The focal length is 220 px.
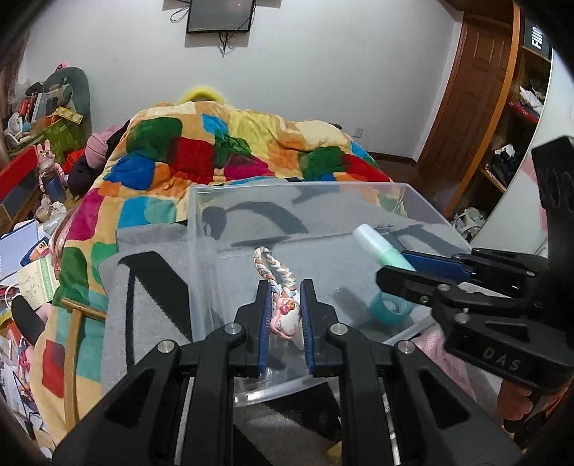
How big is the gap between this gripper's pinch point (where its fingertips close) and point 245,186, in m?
0.097

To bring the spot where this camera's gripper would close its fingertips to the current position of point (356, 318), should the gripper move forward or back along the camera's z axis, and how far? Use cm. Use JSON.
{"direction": "forward", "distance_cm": 5.4}

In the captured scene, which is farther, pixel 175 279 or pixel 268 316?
pixel 175 279

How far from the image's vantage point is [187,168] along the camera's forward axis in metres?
0.525

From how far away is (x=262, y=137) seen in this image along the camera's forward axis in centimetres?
69.2

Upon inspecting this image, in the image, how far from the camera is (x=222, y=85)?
121.3 cm

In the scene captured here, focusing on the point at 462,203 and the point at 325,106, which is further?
the point at 325,106

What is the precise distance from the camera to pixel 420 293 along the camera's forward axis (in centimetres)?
10.3

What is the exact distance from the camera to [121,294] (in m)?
0.159

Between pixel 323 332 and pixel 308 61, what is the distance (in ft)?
5.598

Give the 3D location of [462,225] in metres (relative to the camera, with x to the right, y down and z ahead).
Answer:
(1.206, -0.045, 1.160)

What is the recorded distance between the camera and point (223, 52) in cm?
103.6

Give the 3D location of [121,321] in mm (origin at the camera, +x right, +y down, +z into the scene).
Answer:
(-144, 78, 140)

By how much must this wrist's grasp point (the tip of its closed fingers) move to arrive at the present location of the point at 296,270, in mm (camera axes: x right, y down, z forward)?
(10, 3, 87)

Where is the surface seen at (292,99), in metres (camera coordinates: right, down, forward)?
(0.040, -0.994, 1.434)

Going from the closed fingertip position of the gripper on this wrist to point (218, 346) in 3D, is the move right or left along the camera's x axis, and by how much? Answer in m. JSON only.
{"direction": "left", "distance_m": 0.024}

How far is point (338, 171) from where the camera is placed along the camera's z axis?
62.0cm

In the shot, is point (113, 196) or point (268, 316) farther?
point (113, 196)

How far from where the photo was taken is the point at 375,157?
2.047m

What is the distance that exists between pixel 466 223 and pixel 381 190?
1452 mm

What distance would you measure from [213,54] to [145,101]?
560 millimetres

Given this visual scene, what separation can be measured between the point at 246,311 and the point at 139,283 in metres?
0.148

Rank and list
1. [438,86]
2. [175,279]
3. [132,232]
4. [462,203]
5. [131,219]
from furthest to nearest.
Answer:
[438,86]
[462,203]
[131,219]
[132,232]
[175,279]

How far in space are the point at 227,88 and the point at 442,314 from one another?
162.4 cm

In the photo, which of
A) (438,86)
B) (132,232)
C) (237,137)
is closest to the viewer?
(132,232)

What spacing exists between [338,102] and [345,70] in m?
0.290

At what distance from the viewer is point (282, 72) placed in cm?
125.7
